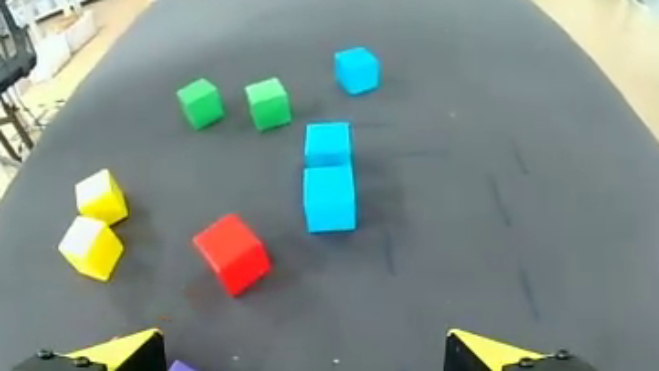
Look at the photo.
(1) Determine whether the green cube located at (x=199, y=99) or the yellow cube located at (x=90, y=245) is closer to the camera.
Solution: The yellow cube
(2) Tell me if the blue cube located at (x=329, y=187) would slide into a 7 cm opening without touching the sides. (yes/no)
Solution: Yes
(3) Let me know the depth of the blue cube located at (x=329, y=187).
Solution: 23.2 cm
